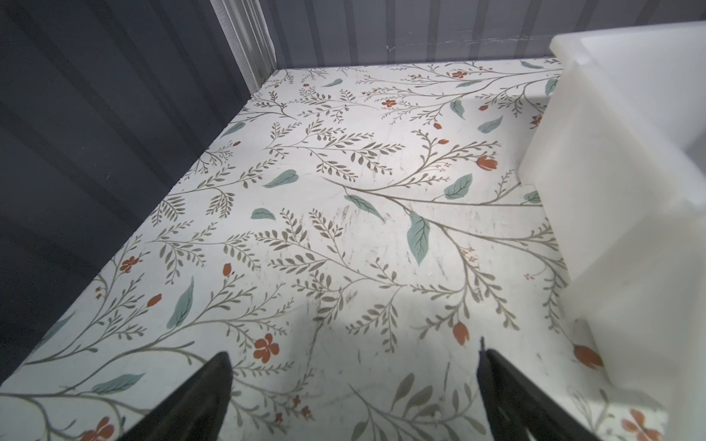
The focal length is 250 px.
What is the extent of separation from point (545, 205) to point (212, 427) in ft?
0.658

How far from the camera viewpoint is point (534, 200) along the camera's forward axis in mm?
169

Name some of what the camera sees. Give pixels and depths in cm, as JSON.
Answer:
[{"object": "white bin", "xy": [616, 192], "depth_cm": 10.3}]

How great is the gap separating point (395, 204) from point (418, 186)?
2.4cm

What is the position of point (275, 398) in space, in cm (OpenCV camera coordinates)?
(-3.9, 8.5, 12.7)

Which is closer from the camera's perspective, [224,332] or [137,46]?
[224,332]

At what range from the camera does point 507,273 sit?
0.144 m

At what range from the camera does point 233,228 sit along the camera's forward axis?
20.1cm

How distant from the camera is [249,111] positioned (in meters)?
0.312

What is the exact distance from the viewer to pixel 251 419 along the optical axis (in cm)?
12.4

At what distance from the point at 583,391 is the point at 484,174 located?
133 mm

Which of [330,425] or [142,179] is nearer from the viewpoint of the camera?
[330,425]

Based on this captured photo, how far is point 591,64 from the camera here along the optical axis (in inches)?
4.83

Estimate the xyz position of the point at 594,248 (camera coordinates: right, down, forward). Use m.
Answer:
(0.113, 0.012, 0.116)

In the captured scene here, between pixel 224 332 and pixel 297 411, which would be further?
pixel 224 332

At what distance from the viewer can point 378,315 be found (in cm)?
14.4

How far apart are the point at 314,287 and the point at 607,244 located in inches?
5.83

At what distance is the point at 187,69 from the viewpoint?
303 mm
